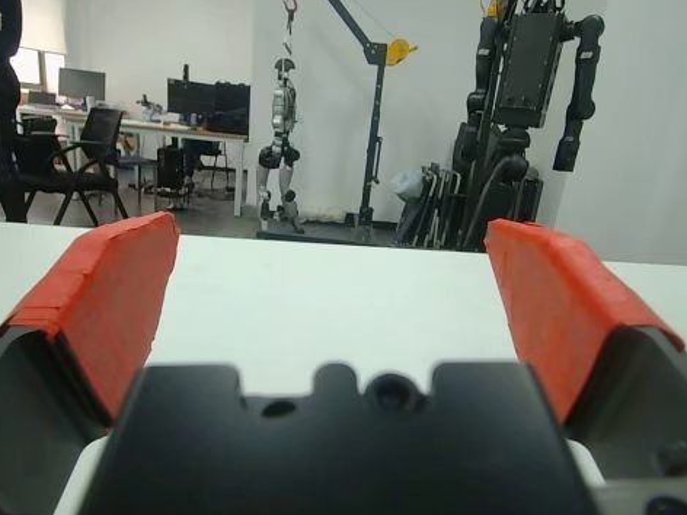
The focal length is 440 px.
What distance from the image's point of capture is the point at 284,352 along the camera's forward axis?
34.8cm

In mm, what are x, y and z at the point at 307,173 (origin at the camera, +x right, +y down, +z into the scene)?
(-259, -606, 3188)

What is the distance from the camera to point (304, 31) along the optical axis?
2920 millimetres

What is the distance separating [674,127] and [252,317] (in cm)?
276.0

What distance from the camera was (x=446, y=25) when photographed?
2870mm

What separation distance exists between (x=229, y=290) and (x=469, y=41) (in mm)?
2969

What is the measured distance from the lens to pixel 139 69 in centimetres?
422.4

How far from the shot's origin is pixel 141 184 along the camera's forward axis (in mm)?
3723

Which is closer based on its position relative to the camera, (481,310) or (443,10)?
(481,310)

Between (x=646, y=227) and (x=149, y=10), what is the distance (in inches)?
172.99

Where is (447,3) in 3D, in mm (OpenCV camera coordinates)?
(660, -1613, 2836)

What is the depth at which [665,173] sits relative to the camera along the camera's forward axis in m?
2.401

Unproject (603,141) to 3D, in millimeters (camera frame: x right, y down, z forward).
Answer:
(1394, -620, 2393)

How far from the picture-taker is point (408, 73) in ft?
9.713

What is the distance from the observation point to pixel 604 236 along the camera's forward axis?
99.25 inches

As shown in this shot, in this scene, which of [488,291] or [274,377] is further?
[488,291]

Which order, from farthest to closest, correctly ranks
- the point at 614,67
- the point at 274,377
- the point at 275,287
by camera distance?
the point at 614,67 > the point at 275,287 > the point at 274,377

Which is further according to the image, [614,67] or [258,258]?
[614,67]

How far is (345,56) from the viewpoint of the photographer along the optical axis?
294.4 cm

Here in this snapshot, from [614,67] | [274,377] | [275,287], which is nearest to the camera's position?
[274,377]

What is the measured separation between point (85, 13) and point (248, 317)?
16.437 ft

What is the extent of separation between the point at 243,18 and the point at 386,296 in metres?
4.298

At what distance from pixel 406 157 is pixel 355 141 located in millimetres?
377
